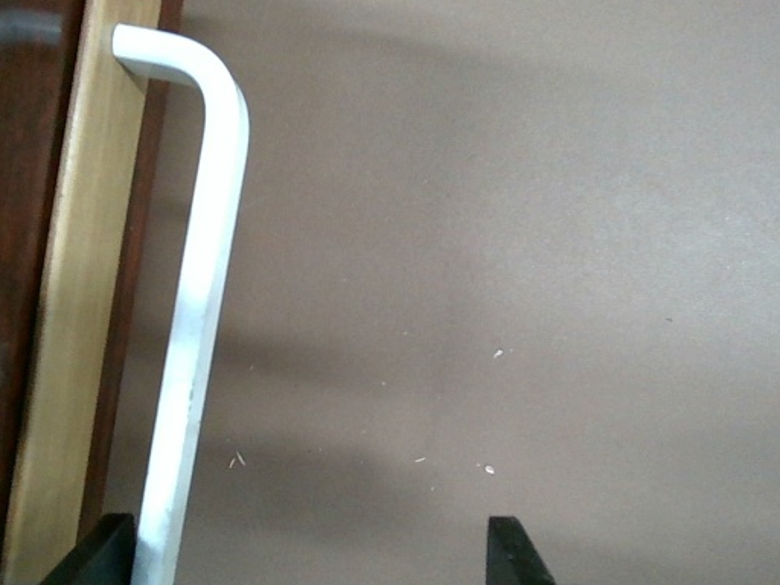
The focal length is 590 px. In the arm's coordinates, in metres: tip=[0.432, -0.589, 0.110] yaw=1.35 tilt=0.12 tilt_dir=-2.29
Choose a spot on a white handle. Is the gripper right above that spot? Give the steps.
White handle: pixel (160, 55)
Spot straight below the gripper: (356, 448)
Error right in the image ~ -0.029 m
Error up in the image ~ 0.126 m
Image right, in the arm's axes = (cos(yaw), sin(yaw)) = (cos(1.35), sin(1.35)) = (0.219, 0.976)
Image up, in the arm's axes = (-sin(yaw), cos(yaw)) = (-0.976, 0.219)
Move = error right * image right + error up * image up = -0.029 * (0.219, 0.976) + 0.126 * (-0.976, 0.219) = (-0.129, -0.001) m
Target = tip + move = (0.432, -0.589) + (-0.129, -0.001) = (0.303, -0.590) m
Distance to move = sqrt((-0.129)**2 + (-0.001)**2) = 0.129 m
Lined up (within 0.02 m)? 0.129 >= 0.02, so no
